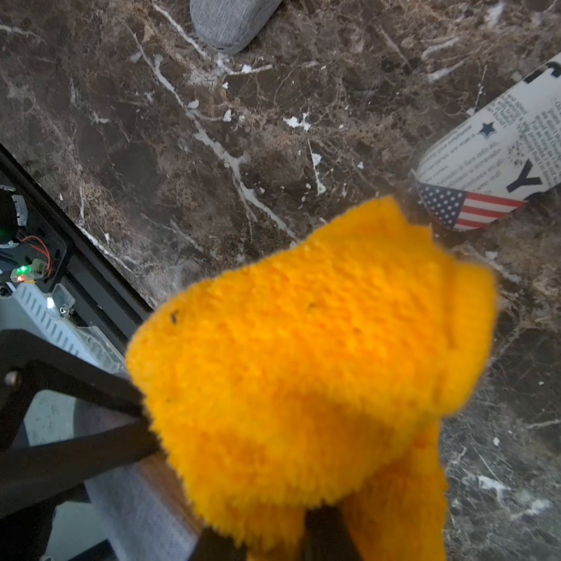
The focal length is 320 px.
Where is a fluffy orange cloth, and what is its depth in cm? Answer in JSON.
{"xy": [301, 369], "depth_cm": 6.6}
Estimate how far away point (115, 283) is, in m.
0.344
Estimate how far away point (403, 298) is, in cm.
6.7
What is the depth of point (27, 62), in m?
0.374
